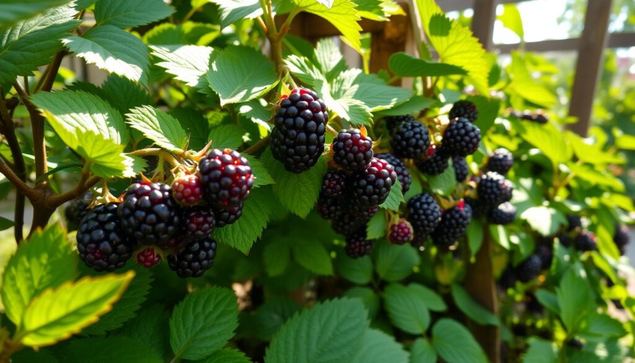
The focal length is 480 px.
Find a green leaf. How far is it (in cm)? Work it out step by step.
Position in the image: (70, 309)
Opposite edges: (17, 337), (133, 275)
Size in the image = √((133 - 17)² + (337 - 275)²) = 132 px
Physical size ≈ 3.6 cm
Depth = focal length · physical size / size in the image = 480 · 3.6 / 132 = 13.1 cm
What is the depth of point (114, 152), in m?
0.162
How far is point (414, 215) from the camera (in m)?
0.256
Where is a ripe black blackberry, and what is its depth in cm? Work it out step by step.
Position in the image: (299, 130)
Opposite edges: (293, 172), (306, 88)
Size in the image = √((306 - 293)² + (172 - 88)²) = 85 px
Physical size ≈ 3.2 cm
Depth = focal length · physical size / size in the image = 480 · 3.2 / 85 = 18.1 cm
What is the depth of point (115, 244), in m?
0.162
